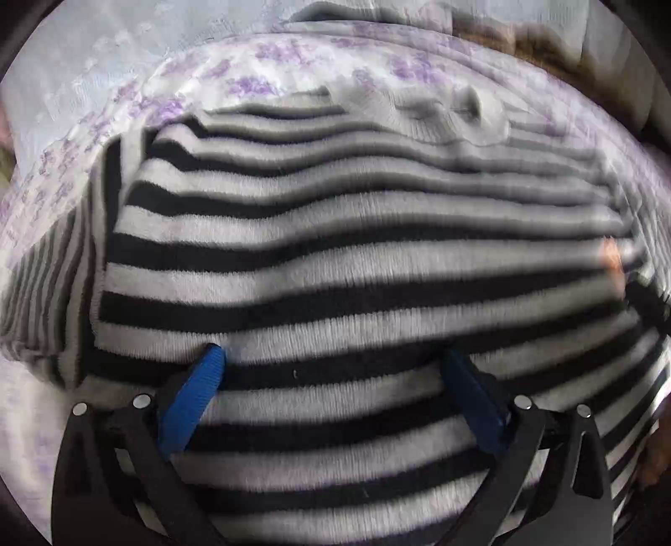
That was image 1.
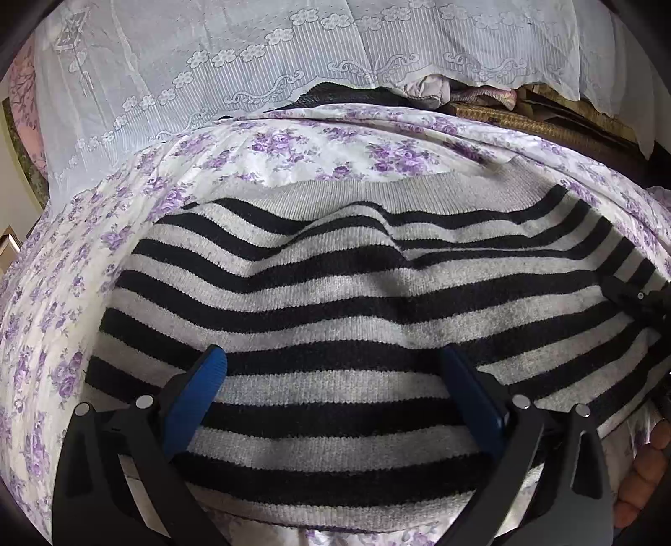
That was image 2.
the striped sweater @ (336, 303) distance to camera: 12.1 cm
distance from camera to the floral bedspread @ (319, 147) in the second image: 28.3 cm
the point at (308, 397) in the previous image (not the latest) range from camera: 9.0 cm
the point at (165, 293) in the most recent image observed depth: 12.6 cm
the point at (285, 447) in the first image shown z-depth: 8.2 cm
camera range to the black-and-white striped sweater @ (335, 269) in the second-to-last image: 10.1 cm
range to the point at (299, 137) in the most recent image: 29.8 cm
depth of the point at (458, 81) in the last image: 34.6 cm
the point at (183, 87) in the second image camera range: 38.0 cm
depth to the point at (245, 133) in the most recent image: 31.7 cm
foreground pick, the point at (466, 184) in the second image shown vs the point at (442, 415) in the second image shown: the point at (442, 415) in the second image shown
